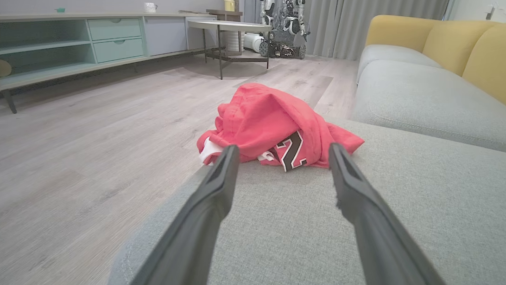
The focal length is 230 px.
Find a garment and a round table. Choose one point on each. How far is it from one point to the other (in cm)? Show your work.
Garment: pixel (272, 126), depth ~ 33.3 cm
Round table: pixel (230, 29), depth ~ 190.8 cm
Gap in the image plane ~ 95.9 cm
Depth gap = 190.8 - 33.3 = 157.5 cm
Straight-line distance = sqrt(gap in the image plane**2 + depth gap**2) = sqrt(95.9**2 + 157.5**2) = 184.4 cm
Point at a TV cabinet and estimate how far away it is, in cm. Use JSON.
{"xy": [78, 42], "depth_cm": 143.3}
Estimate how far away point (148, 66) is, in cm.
232.0
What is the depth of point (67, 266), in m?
0.538
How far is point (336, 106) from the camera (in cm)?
168.4
